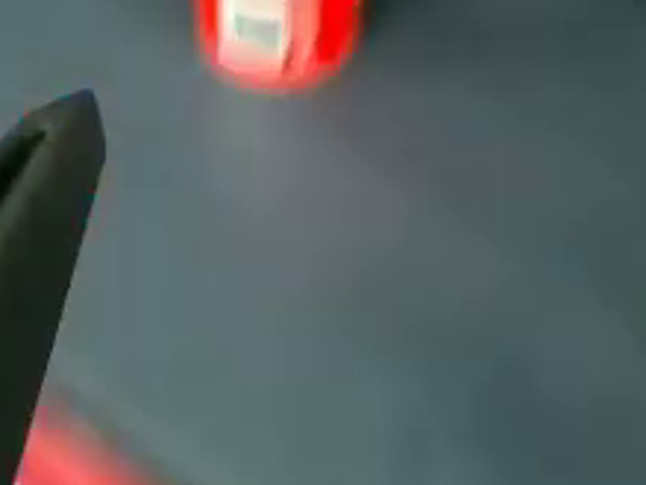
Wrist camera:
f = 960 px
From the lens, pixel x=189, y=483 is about 0.300 m away.
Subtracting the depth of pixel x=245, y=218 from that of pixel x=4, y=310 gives -0.256 m.
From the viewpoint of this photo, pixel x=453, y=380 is 0.323 m away.
